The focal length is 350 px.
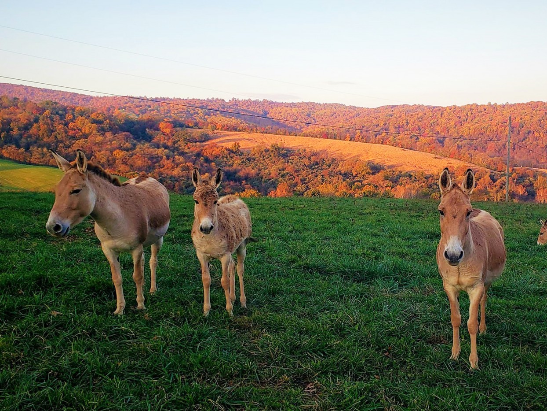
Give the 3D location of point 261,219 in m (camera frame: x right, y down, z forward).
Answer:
(-0.48, 0.55, 14.10)

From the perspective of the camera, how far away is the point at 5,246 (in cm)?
771

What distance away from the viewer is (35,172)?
96.9 feet

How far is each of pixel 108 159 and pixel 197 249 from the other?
39749mm

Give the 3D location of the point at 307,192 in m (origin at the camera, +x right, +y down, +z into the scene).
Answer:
(3.52, -1.32, 35.72)

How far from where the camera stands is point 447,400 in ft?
11.6

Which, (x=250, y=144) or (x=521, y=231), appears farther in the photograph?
(x=250, y=144)

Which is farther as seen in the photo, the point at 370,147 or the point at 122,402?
the point at 370,147

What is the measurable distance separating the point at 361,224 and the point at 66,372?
1171 cm

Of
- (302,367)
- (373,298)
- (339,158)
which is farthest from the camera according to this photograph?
(339,158)

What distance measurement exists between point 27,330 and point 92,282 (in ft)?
4.59

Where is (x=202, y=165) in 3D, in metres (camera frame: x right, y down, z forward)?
(-9.00, -5.00, 44.08)

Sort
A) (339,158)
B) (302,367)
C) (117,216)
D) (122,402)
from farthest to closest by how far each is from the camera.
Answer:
(339,158) → (117,216) → (302,367) → (122,402)

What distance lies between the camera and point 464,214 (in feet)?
12.6

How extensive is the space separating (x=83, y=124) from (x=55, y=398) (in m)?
50.3

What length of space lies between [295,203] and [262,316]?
14853mm

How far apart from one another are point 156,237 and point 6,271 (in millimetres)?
2526

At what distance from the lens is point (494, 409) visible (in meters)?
3.51

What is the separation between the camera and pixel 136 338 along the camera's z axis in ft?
15.0

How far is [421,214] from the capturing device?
17368mm

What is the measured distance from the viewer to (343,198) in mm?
25037

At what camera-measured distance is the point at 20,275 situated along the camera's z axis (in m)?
5.62
